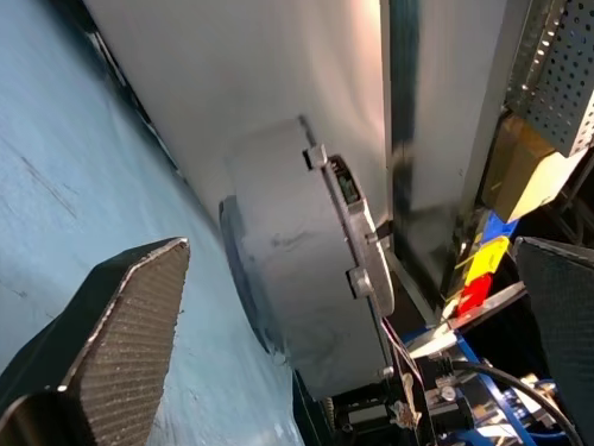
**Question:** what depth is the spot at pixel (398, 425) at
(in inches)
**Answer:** Looks like 7.2 in.

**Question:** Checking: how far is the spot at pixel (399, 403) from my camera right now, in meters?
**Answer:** Depth: 0.184 m.

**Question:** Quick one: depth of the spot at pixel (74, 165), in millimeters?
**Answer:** 309 mm from the camera.

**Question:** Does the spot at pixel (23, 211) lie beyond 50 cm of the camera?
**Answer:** nope

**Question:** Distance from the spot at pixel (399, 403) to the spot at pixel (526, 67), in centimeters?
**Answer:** Roughly 54.8 cm in a straight line.

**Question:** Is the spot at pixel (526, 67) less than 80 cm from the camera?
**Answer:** yep

